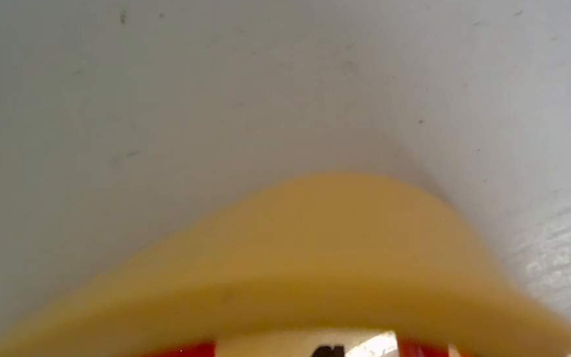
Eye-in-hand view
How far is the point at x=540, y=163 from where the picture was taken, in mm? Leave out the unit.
93
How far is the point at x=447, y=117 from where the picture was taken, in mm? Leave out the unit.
94
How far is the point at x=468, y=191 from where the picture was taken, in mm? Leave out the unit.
99
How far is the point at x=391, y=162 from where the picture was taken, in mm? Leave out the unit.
101
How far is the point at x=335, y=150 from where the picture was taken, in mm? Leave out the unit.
103
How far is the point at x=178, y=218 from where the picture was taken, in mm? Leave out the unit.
117
